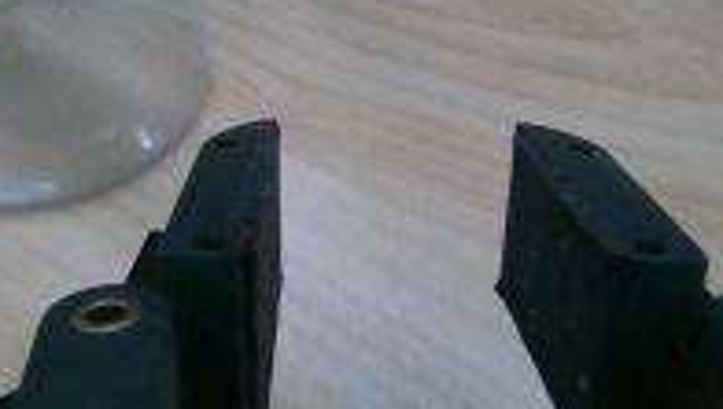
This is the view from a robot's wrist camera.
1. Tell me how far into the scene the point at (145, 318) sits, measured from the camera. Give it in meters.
About 0.068 m.
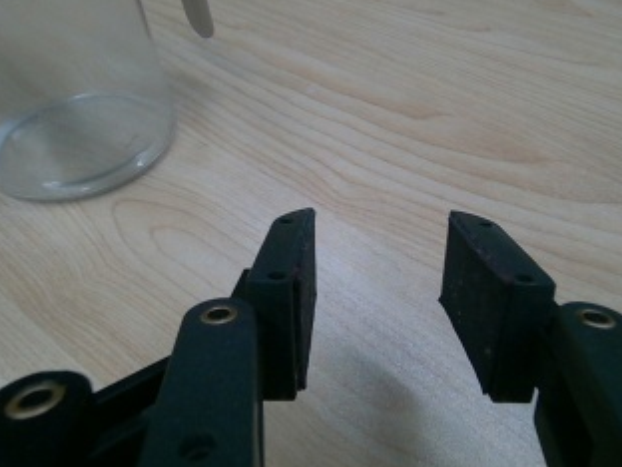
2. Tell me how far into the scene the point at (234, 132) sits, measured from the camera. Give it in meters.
About 0.195 m.
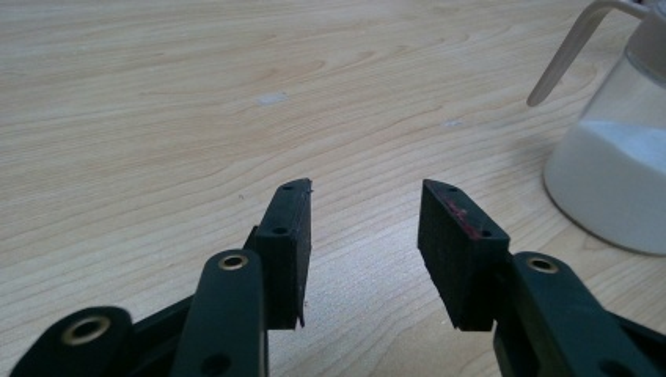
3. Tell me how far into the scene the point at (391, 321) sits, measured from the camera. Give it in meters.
About 0.136 m.
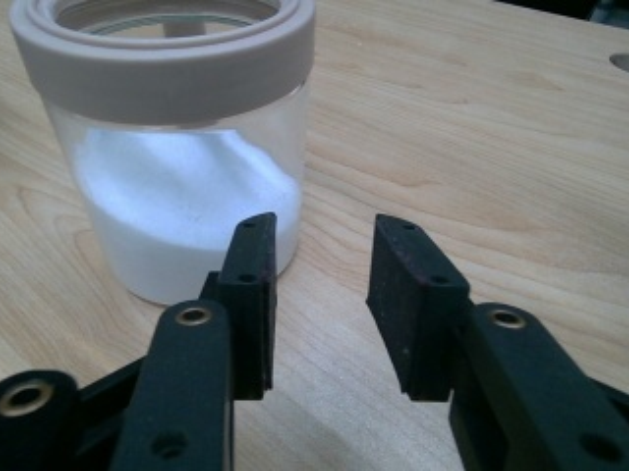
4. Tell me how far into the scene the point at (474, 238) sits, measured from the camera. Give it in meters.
About 0.189 m.
